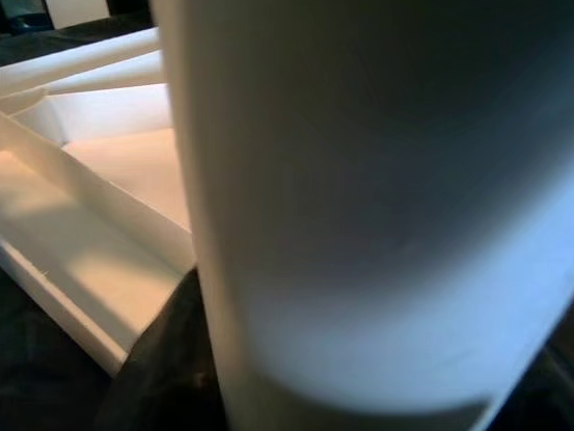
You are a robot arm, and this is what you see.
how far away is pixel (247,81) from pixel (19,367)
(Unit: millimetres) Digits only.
154
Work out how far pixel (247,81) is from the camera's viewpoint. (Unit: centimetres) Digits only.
4.8
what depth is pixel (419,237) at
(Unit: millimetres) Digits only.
50
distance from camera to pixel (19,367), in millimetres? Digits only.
151
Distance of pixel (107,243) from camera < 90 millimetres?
no
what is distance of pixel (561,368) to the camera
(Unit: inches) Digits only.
2.5
